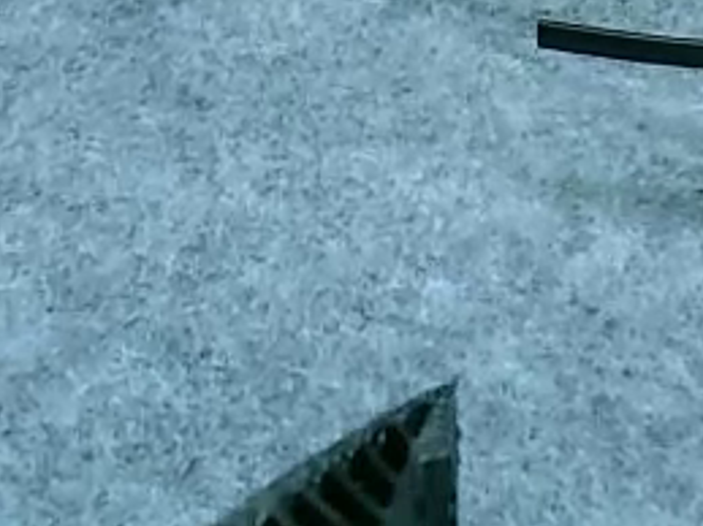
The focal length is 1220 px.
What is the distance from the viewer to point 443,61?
0.242 m

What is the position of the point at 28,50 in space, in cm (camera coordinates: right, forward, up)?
(-6.8, 27.2, 4.5)

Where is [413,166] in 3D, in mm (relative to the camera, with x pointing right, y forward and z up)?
(12, 231, 18)

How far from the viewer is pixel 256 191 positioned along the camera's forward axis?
0.237 m

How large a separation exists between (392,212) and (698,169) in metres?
0.057

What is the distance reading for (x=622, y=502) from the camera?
0.188 meters

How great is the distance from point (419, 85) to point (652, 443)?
0.288 feet

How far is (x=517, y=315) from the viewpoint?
210mm

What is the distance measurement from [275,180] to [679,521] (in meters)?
0.101

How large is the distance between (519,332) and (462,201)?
30 mm

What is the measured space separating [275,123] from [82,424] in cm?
6.8

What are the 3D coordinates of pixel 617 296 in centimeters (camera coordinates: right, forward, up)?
(4.5, 20.6, -0.6)

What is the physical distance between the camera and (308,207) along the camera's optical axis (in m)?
0.232

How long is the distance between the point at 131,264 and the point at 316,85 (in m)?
0.050

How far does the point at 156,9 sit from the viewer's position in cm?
26.9

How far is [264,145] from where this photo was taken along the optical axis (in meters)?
0.242

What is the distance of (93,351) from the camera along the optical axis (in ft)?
0.751

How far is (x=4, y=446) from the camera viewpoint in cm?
22.4
